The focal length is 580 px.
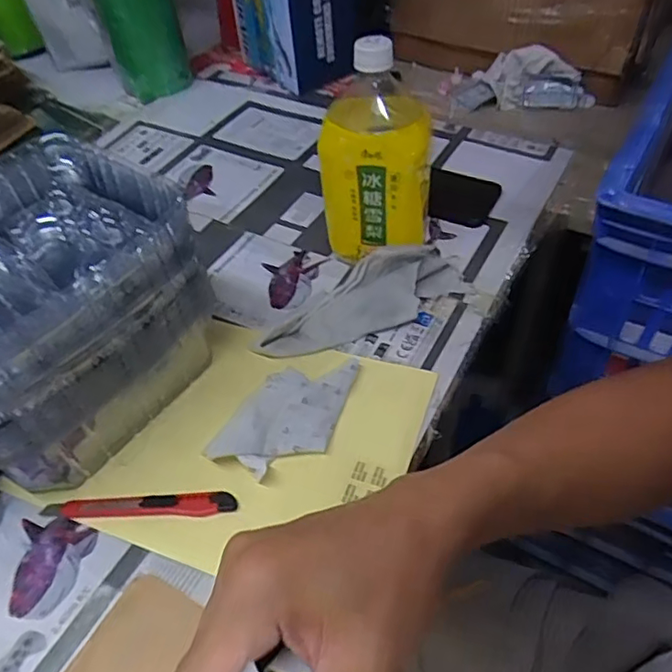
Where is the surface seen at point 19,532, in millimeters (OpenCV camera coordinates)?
(-225, 140, 412)

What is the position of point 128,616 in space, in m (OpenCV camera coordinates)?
(-0.132, 0.179, 0.369)

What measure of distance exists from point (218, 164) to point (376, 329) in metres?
0.340

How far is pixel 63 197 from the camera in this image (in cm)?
43.1

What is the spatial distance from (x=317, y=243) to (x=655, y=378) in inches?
13.72

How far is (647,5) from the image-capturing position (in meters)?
0.707

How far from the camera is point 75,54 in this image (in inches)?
35.42

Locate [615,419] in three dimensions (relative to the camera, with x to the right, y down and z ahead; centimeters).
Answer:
(16.7, 5.0, 34.5)

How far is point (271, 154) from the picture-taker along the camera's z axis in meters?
0.724

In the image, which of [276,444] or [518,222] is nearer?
[276,444]

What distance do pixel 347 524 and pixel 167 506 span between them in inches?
7.91

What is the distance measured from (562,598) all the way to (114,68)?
89.8cm

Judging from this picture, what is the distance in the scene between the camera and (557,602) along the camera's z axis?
1.689 feet

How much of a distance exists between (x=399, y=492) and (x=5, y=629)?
0.280 meters

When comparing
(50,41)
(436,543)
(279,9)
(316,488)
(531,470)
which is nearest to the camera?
(436,543)

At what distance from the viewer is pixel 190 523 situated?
1.336 feet

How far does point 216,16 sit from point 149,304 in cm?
71.4

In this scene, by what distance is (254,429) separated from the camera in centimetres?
43.6

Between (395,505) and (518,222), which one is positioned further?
(518,222)

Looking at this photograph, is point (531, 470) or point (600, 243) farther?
point (600, 243)

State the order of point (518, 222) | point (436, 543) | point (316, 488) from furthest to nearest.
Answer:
point (518, 222)
point (316, 488)
point (436, 543)

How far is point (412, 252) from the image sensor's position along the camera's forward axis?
0.540 meters

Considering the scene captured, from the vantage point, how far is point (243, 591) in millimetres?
230
